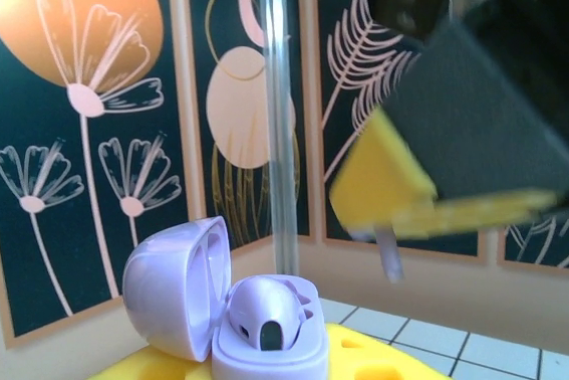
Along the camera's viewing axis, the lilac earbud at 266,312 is 6 cm out.
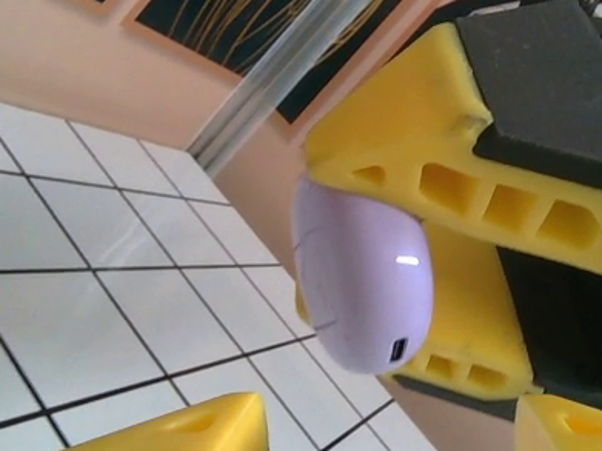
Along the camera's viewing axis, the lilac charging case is 12 cm out.
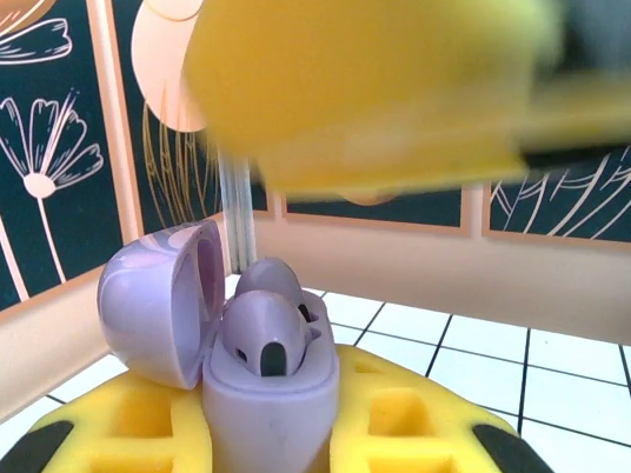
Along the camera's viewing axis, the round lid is 6 cm out.
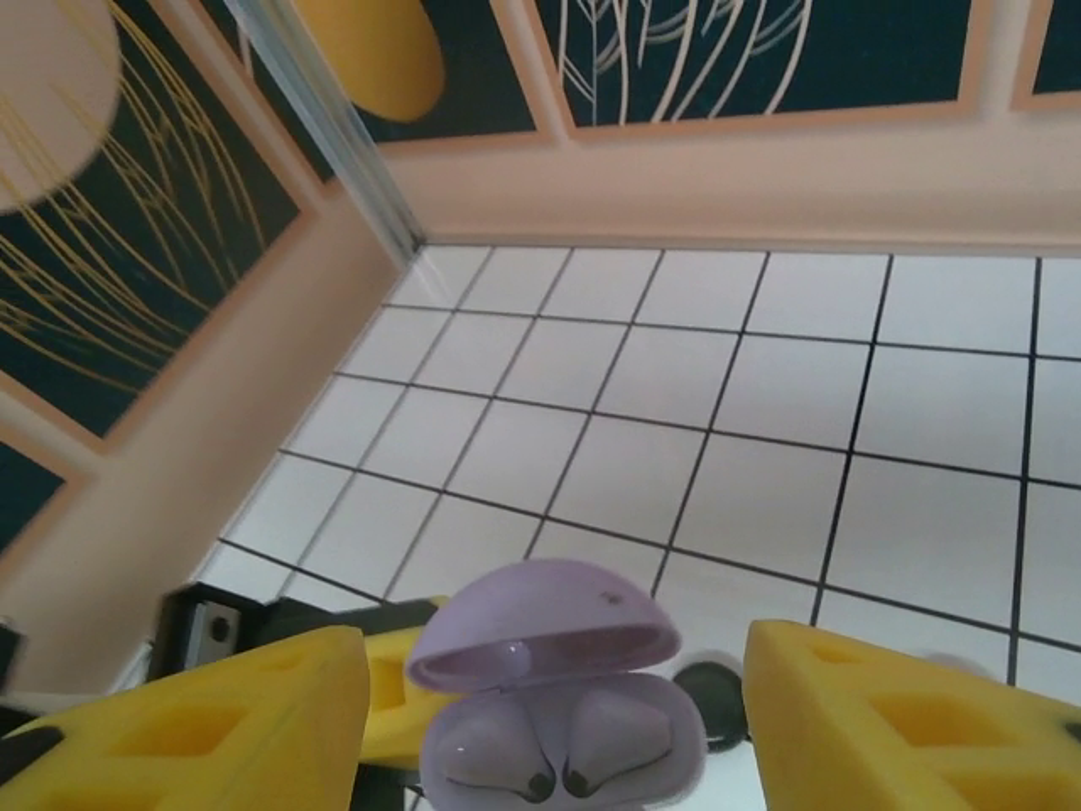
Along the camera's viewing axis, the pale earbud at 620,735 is 11 cm out.
